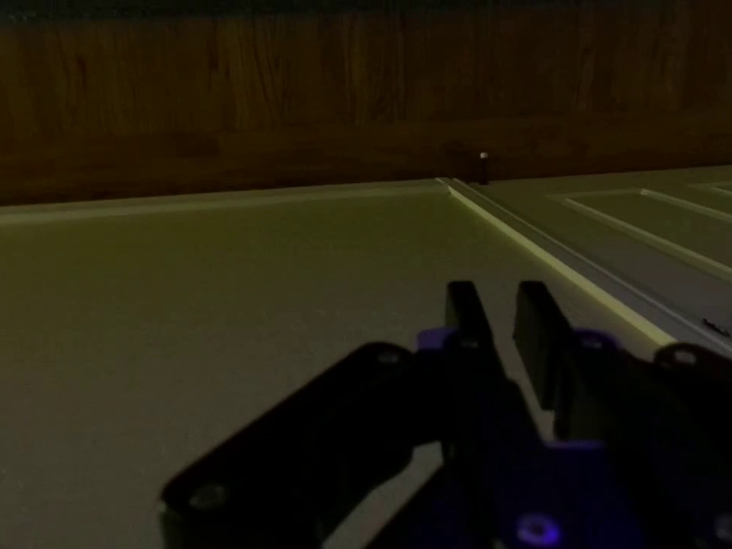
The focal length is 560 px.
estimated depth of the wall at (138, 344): 60.9 centimetres
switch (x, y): Not in view
